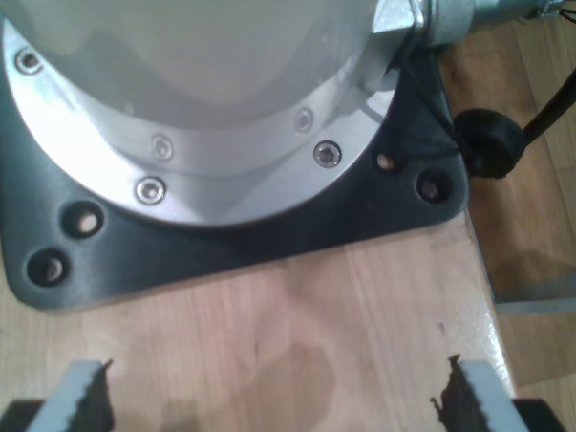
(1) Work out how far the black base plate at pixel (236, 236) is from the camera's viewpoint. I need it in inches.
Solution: Depth: 6.6 inches.
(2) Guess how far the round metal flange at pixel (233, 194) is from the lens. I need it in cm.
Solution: It's about 15.5 centimeters away.
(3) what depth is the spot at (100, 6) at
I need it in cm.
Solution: Its depth is about 6.5 centimeters.
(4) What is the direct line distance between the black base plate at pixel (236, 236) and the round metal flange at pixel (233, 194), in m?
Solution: About 0.017 meters apart.
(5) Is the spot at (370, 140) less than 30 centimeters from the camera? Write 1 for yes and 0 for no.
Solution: 1
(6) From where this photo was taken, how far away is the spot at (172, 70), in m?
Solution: Estimated at 0.079 meters.
